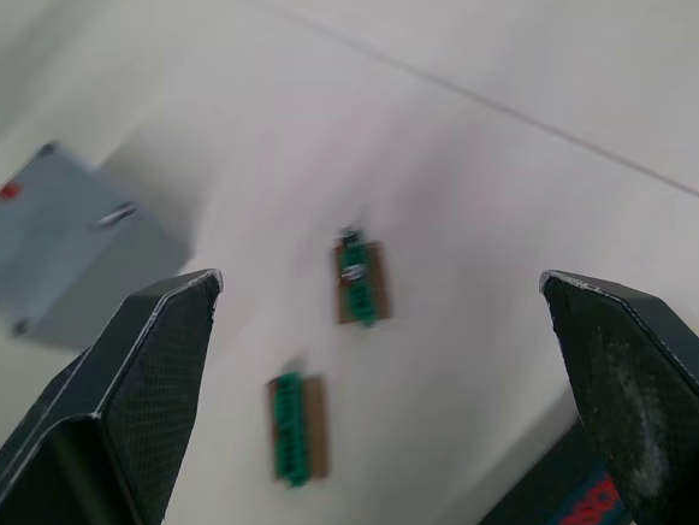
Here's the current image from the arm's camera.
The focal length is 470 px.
**Tell me how far into the scene the surface at x=319, y=489 sits, measured from the camera. In mm, please.**
218

**Can you tell me which is farther away, the surface at x=143, y=499 or the surface at x=333, y=161?**
surface at x=333, y=161

**Can you tell how far the surface at x=355, y=261 is from the camera? In mm, please.**
246

**From the surface at x=647, y=379, how far is the surface at x=143, y=499? In mm, please.**
74

**does the camera sit more than 500 mm from the surface at x=379, y=49**
No.

